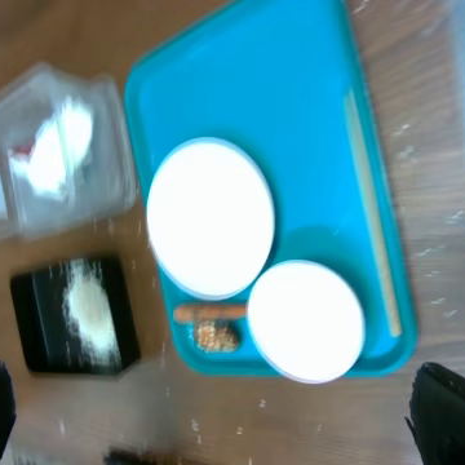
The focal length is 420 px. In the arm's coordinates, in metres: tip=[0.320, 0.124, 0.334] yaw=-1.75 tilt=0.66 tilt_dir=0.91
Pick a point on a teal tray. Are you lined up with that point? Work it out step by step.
Teal tray: at (253, 83)
Where the gripper would land, going straight down: (432, 227)
Error right in the picture ≈ -0.189 m
Error up in the picture ≈ 0.148 m
Picture right, in the arm's axes = (cos(yaw), sin(yaw)) = (cos(-1.75), sin(-1.75)) = (-0.178, -0.984)
Picture up, in the arm's axes = (-sin(yaw), cos(yaw)) = (0.984, -0.178)
Move = error right × picture right + error up × picture up = -0.189 × (-0.178, -0.984) + 0.148 × (0.984, -0.178) = (0.179, 0.160) m
Goal = tip + move = (0.320, 0.124) + (0.179, 0.160) = (0.499, 0.284) m
Distance to move = √(0.179² + 0.160²) = 0.240 m
Lined up (within 0.02 m)? 0.240 ≥ 0.02, so no
